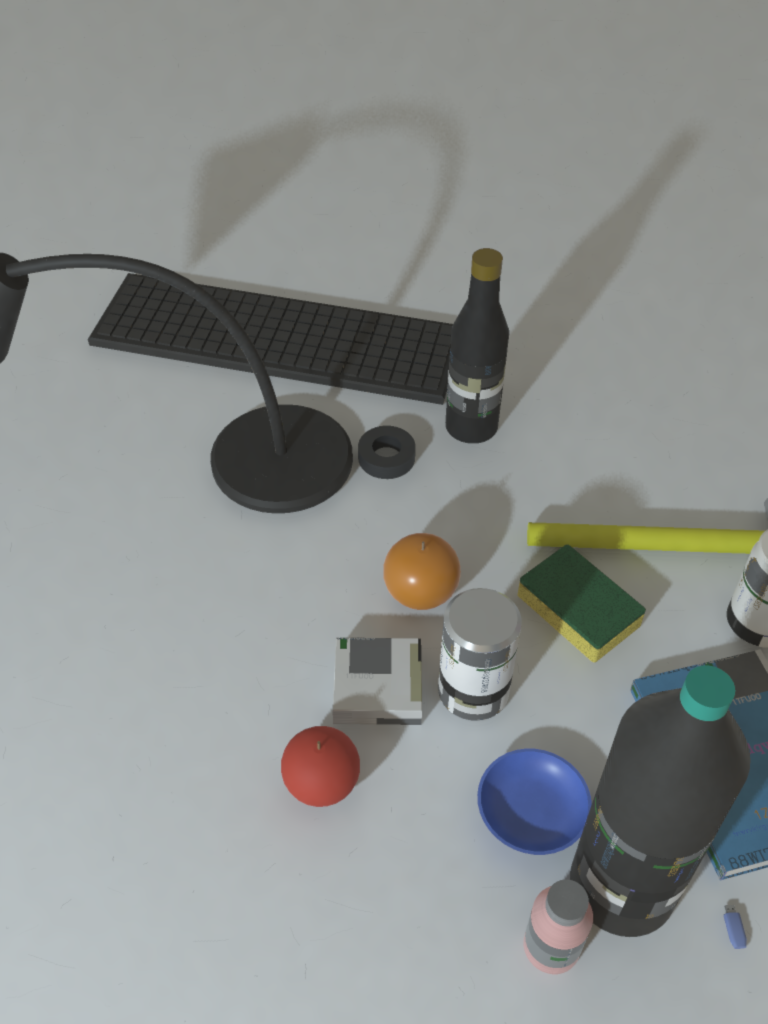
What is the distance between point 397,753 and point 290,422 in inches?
16.25

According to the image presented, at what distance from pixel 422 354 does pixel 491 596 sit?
1.444 ft

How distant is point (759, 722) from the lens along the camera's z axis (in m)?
0.99

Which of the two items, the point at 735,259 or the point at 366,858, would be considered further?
the point at 735,259

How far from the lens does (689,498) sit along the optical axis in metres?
1.19

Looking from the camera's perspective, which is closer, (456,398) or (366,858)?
(366,858)

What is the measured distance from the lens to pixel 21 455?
4.007 ft

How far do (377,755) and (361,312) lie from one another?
58.8 cm

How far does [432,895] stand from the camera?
909 mm

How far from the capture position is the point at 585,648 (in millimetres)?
1049

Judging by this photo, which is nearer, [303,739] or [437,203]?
[303,739]

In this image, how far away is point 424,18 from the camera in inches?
73.71

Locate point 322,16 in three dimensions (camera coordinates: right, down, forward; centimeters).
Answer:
(-10.4, -83.7, 187.5)

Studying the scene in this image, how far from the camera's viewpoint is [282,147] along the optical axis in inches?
63.67

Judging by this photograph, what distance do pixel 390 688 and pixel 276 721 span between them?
0.11 m

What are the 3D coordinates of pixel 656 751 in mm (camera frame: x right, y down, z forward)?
(174, 153, 708)

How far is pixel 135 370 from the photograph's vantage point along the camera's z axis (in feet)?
4.30
